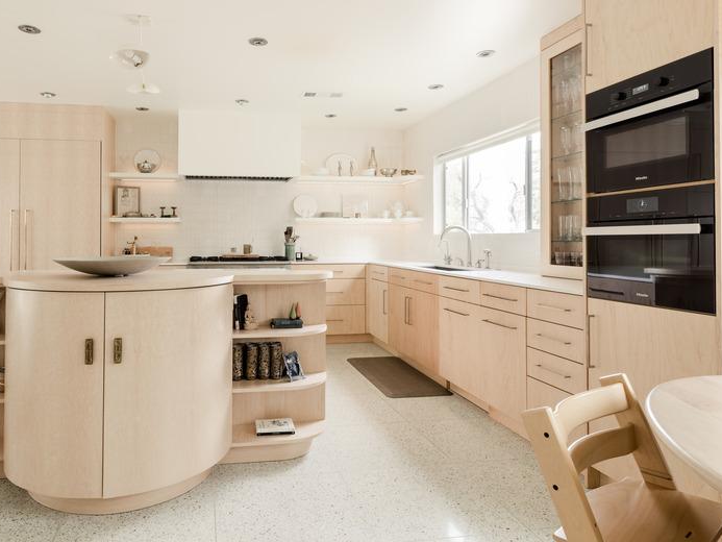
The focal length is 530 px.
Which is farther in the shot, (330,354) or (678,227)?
(330,354)

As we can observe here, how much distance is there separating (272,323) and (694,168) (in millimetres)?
1973

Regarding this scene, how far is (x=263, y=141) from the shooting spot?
575cm

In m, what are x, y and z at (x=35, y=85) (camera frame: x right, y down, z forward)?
(-2.90, -1.65, 4.73)

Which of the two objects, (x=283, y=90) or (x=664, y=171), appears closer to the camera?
(x=664, y=171)

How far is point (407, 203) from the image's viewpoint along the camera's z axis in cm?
660

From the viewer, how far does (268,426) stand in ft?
8.88

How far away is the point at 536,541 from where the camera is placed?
1.99 meters

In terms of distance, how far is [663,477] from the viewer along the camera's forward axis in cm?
124

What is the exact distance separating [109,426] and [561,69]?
324 cm

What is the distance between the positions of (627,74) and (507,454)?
6.32 ft

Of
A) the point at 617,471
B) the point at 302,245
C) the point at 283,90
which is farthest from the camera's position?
the point at 302,245

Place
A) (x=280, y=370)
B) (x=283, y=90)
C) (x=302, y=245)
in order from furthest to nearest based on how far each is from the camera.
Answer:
(x=302, y=245)
(x=283, y=90)
(x=280, y=370)

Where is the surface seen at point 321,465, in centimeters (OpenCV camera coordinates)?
(-20, 99, 270)

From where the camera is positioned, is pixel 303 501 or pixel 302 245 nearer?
pixel 303 501

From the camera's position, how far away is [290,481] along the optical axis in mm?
2519

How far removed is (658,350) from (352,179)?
476 centimetres

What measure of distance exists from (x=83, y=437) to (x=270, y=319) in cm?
105

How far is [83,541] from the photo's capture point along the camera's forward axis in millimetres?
1971

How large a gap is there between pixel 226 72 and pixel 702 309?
3881 mm

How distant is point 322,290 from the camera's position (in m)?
2.92

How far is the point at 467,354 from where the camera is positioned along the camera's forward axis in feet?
12.0

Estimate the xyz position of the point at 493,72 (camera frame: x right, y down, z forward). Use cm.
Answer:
(108, -163, 438)
